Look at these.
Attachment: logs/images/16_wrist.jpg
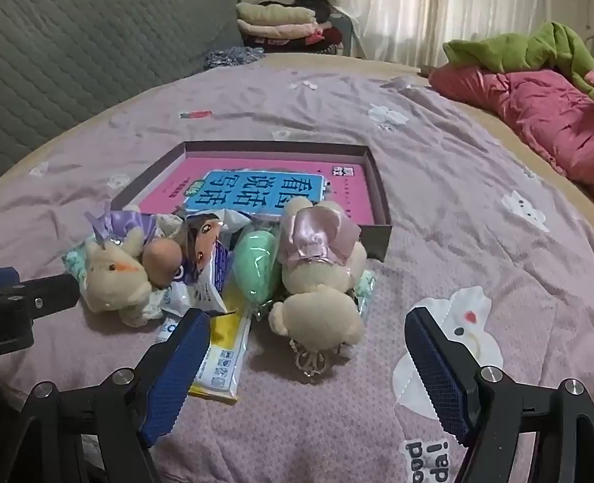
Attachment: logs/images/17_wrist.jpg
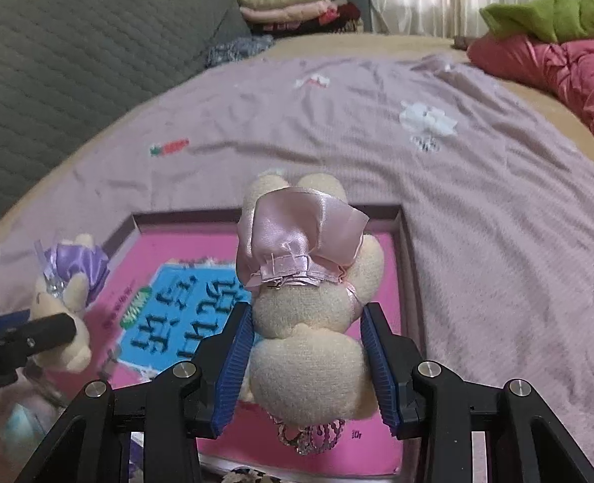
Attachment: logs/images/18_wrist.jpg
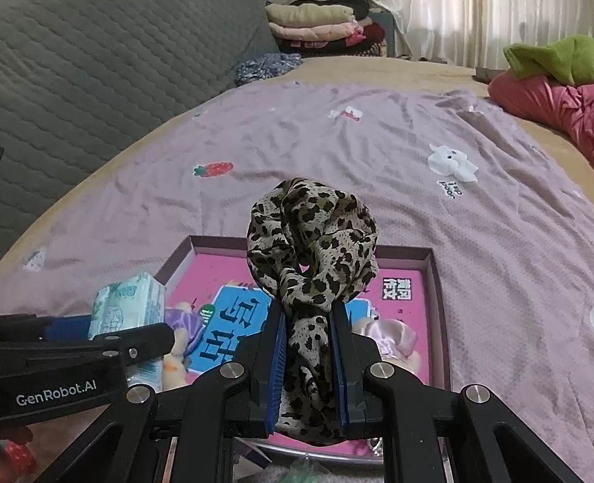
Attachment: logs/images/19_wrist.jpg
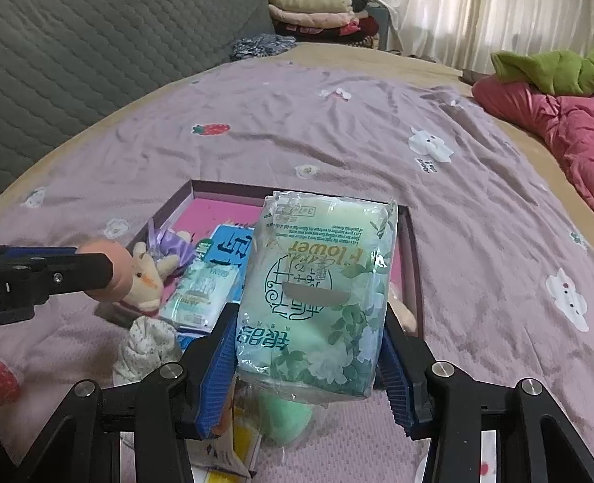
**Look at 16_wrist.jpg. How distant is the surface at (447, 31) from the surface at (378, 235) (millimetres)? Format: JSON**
{"answer_mm": 2877}

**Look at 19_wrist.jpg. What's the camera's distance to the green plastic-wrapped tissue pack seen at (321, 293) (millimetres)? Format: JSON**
{"answer_mm": 104}

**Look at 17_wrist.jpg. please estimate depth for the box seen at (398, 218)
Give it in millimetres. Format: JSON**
{"answer_mm": 268}

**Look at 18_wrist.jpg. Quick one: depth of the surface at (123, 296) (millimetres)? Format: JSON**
{"answer_mm": 166}

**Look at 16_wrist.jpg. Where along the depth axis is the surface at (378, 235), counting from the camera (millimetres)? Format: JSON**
{"answer_mm": 276}

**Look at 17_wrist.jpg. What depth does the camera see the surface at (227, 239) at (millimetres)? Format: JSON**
{"answer_mm": 309}

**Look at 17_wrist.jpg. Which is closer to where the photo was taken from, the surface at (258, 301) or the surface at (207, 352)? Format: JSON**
{"answer": "surface at (207, 352)"}

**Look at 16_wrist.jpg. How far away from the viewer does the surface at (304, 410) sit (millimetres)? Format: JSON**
{"answer_mm": 177}

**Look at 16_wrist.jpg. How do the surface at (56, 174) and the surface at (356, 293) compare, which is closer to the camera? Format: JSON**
{"answer": "surface at (356, 293)"}

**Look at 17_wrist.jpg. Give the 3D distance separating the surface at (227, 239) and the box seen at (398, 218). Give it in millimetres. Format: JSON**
{"answer_mm": 169}

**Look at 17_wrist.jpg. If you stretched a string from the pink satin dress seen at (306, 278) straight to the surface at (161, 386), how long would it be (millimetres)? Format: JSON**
{"answer_mm": 62}

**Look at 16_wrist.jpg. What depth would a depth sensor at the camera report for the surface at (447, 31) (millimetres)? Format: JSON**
{"answer_mm": 2056}

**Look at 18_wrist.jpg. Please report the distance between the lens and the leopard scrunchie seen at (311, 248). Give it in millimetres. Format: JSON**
{"answer_mm": 123}

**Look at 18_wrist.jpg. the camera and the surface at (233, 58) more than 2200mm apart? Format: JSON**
{"answer": false}

